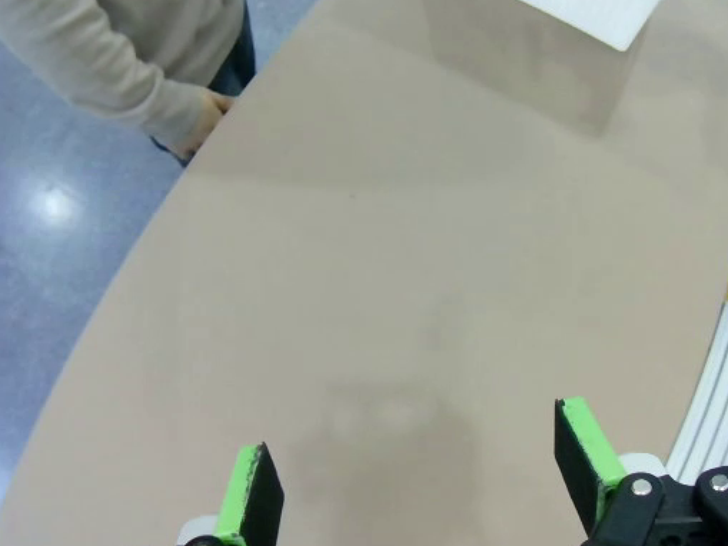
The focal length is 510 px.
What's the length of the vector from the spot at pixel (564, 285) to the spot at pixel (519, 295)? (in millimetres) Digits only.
50
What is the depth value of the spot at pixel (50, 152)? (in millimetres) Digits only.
1574
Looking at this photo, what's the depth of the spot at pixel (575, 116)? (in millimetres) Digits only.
553
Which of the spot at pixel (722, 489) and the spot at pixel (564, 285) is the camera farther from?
spot at pixel (564, 285)
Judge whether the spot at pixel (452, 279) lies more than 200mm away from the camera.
yes
